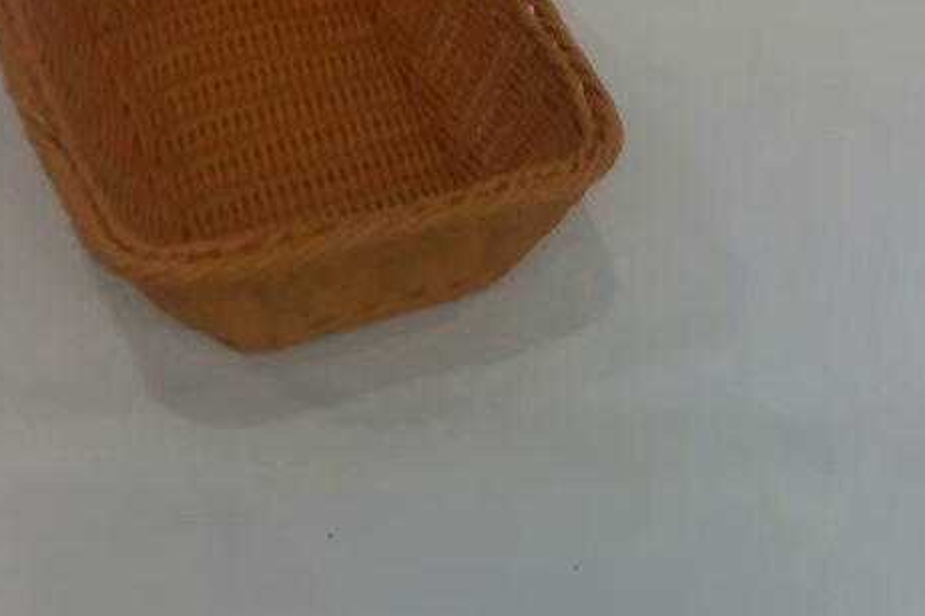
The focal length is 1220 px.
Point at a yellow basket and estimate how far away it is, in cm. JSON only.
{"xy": [289, 151], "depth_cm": 55.5}
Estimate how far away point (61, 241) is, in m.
0.521
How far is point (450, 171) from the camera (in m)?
0.558
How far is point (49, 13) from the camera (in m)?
0.492
